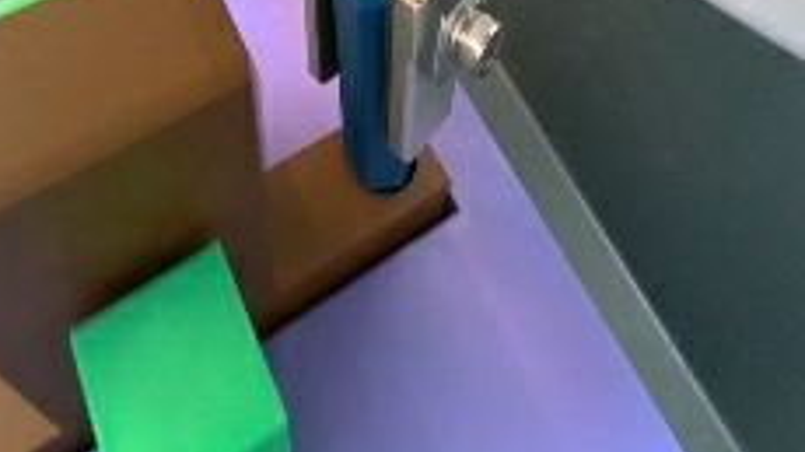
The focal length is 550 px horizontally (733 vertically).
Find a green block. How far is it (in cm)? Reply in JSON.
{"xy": [190, 425], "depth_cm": 9.6}
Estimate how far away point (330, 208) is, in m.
0.164
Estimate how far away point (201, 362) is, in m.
0.100
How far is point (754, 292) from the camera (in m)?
0.194
